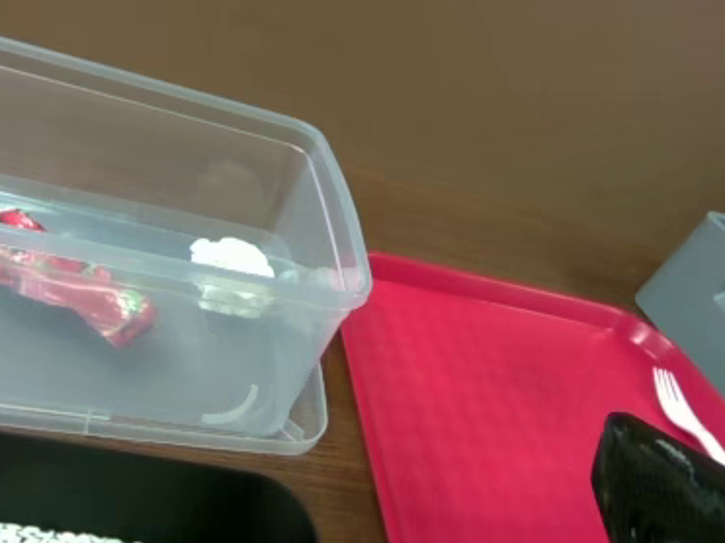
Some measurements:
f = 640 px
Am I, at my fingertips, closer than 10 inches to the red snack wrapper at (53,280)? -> Yes.
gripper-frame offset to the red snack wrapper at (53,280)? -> 3.5 inches to the left, 2.0 inches down, 5.1 inches forward.
